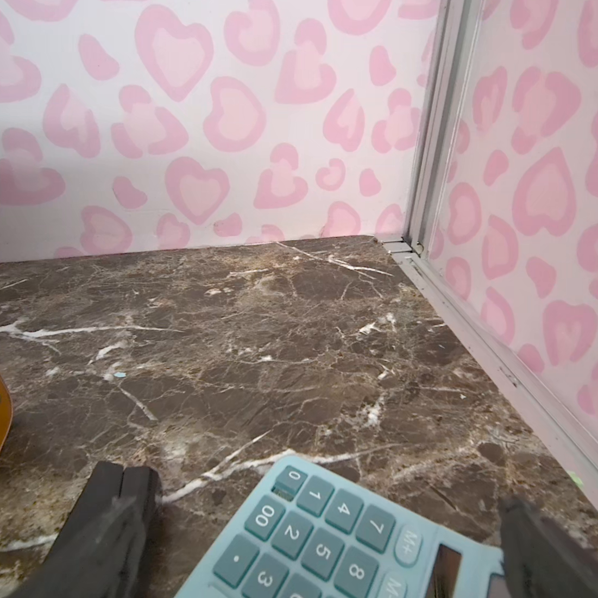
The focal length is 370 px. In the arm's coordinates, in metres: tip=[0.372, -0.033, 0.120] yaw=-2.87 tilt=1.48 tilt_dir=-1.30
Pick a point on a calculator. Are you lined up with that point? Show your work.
Calculator: at (324, 560)
Going straight down, the gripper lands: below the image
Error right in the image ≈ 0.004 m
Error up in the image ≈ 0.029 m
Image right, in the arm's axes = (cos(yaw), sin(yaw)) = (cos(-2.87), sin(-2.87)) = (-0.963, -0.268)
Image up, in the arm's axes = (-sin(yaw), cos(yaw)) = (0.268, -0.963)
Move = error right × image right + error up × image up = 0.004 × (-0.963, -0.268) + 0.029 × (0.268, -0.963) = (0.004, -0.029) m
New position = tip + move = (0.372, -0.033) + (0.004, -0.029) = (0.376, -0.062) m
Distance to move = √(0.004² + (-0.029)²) = 0.029 m
Lined up (within 0.02 m)? 0.029 ≥ 0.02, so no
